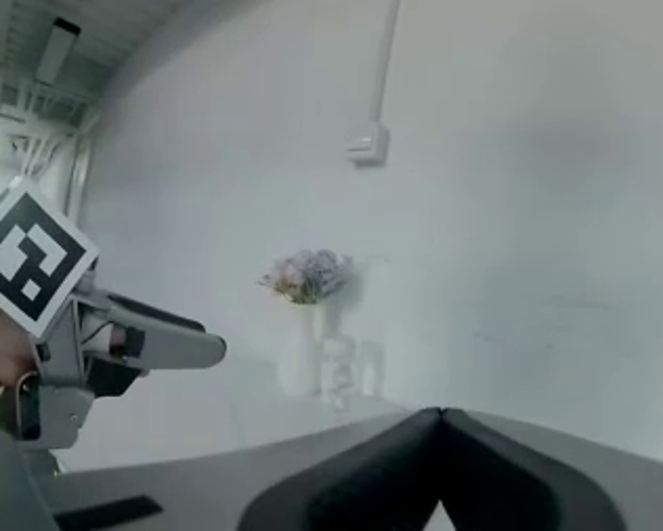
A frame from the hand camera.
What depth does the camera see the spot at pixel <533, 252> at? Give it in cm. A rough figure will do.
50 centimetres
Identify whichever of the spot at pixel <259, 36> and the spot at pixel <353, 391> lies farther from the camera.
The spot at pixel <259, 36>
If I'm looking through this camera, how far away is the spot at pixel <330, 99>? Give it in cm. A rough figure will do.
86 centimetres
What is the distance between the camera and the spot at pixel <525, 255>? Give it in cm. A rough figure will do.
51 centimetres
